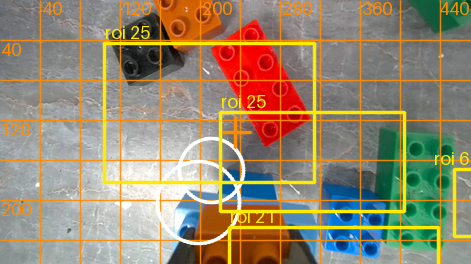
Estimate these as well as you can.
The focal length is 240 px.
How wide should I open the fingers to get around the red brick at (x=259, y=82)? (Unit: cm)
Around 3.1 centimetres.

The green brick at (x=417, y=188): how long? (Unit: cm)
Around 6.2 centimetres.

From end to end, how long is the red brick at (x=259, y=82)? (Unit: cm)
Around 6.3 centimetres.

